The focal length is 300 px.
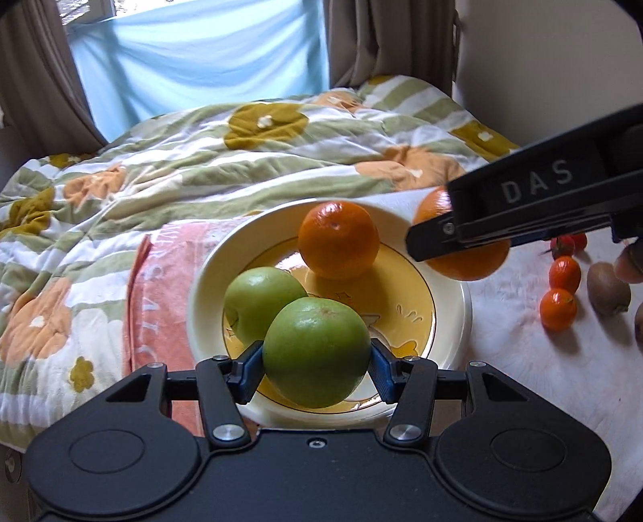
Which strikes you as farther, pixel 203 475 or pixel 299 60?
pixel 299 60

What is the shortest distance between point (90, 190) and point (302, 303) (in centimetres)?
91.4

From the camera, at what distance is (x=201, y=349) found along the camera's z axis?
17.8cm

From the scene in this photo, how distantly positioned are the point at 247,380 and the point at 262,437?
0.047m

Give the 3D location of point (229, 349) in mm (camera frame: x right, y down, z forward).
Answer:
(-62, 50, 202)

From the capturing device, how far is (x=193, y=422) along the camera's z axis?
17.3 cm

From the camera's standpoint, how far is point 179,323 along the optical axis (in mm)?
229

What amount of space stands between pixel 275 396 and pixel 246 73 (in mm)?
1427

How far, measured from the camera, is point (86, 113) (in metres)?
0.886

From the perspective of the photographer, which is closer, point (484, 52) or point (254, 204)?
point (254, 204)

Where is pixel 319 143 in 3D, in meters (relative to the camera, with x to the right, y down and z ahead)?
(0.007, -0.354, 0.733)

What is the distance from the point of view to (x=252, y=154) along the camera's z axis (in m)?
0.735

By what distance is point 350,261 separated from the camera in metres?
0.213

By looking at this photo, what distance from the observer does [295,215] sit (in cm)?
26.4

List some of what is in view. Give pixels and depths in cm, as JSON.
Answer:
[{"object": "bowl", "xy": [450, 289], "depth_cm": 20.4}]

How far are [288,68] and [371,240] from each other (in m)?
1.355

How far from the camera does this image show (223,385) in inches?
3.43

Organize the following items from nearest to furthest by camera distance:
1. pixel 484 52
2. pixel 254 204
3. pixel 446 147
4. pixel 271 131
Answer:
1. pixel 254 204
2. pixel 446 147
3. pixel 271 131
4. pixel 484 52
